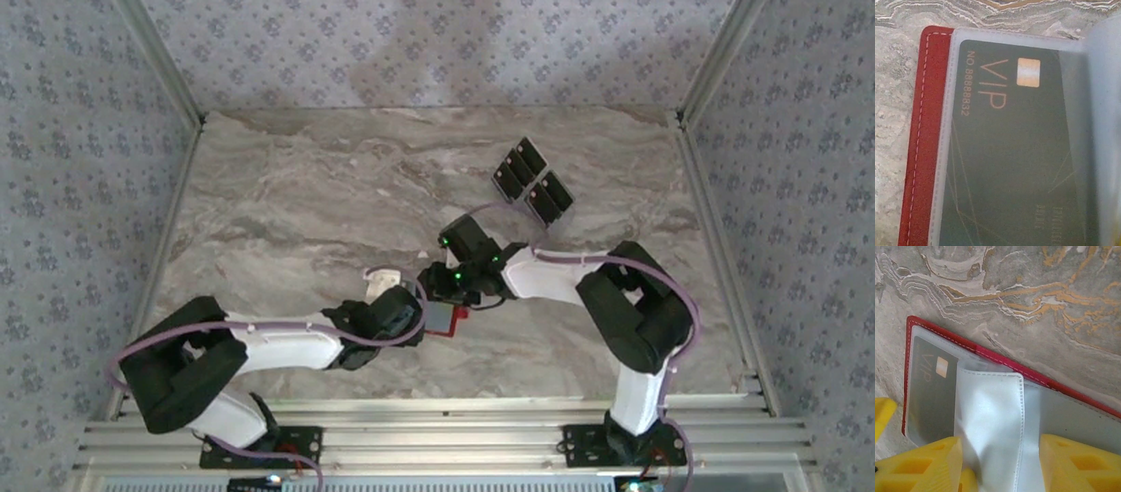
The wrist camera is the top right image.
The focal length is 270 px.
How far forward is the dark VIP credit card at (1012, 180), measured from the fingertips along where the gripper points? 7 mm
